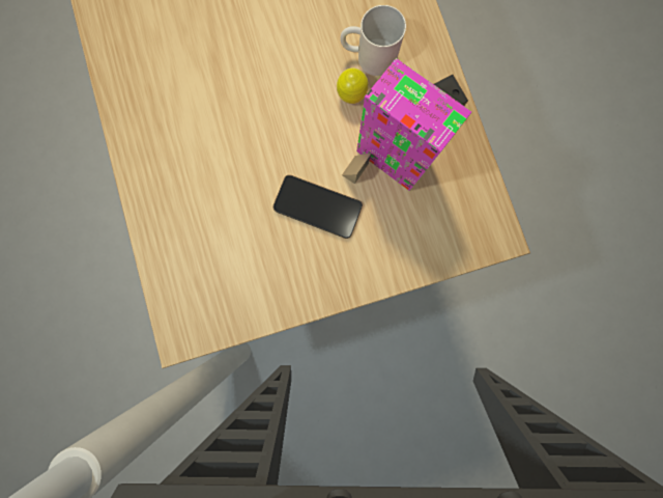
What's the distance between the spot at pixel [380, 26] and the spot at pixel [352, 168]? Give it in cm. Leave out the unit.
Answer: 26.4
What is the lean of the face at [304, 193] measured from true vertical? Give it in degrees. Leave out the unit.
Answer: 90
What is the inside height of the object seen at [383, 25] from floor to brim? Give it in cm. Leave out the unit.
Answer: 7.3
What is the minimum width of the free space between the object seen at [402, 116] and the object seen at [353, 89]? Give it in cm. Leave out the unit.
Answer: 4.6
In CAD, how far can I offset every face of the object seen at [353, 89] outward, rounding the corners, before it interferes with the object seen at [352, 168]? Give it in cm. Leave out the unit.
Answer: 9.1
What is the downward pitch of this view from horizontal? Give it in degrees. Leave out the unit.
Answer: 84
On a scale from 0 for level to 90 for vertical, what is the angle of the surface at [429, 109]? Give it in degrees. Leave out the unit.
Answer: 0
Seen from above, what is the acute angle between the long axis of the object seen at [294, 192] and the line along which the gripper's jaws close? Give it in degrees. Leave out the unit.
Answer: 20
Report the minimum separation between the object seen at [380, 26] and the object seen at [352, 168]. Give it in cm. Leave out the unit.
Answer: 15.9
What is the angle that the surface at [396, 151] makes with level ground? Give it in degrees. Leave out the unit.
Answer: 90
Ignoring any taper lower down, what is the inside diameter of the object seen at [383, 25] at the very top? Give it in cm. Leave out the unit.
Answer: 7.1
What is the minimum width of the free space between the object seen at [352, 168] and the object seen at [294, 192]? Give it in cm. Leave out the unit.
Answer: 2.7
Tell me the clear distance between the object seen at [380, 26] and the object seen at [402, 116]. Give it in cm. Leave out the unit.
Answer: 9.3
